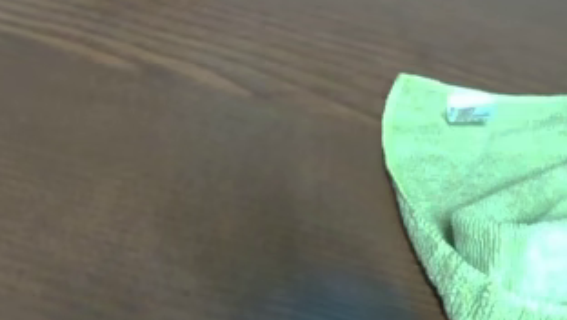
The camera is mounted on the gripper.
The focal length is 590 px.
Query: Judge whether point (457, 146) lies more than 5 inches away from the camera.
Result: Yes
Query: how about point (315, 59), is it farther than 7 inches from the camera
Result: Yes
Query: What depth would a depth sensor at the camera report for point (429, 304)?
Result: Around 10.0 inches
Query: Length of the straight line joining point (253, 68) and point (457, 146)?
Result: Around 4.7 inches
Query: Estimate the distance from the camera to point (295, 6).
Result: Around 15.0 inches
Query: I'd like the distance from the camera to point (133, 113).
Result: Around 11.7 inches
Query: How far away from the viewer does point (253, 68) sit?
Result: Around 13.2 inches
